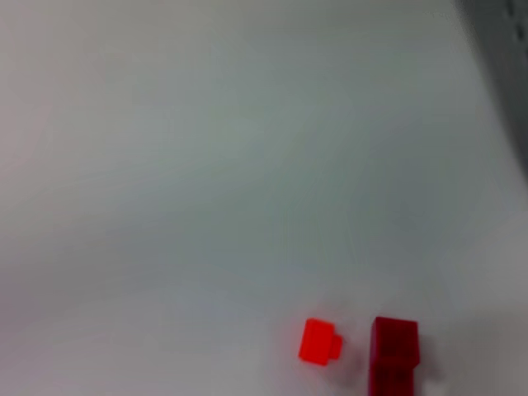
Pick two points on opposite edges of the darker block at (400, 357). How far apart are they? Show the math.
Actual size ≈ 1.8 cm
Opposite edges: (370, 356), (419, 358)
Apparent size = sqrt((419 - 370)^2 + (358 - 356)^2) = 49 px
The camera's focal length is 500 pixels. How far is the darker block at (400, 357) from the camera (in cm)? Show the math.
Distance = focal length * actual size / apparent size = 500 * 1.8 / 49 = 18.4 cm
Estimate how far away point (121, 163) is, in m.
0.221
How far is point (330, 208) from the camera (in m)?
0.215
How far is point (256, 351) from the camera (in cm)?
20.0
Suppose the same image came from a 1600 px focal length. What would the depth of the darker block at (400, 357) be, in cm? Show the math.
Distance = focal length * actual size / apparent size = 1600 * 1.8 / 49 = 58.8 cm
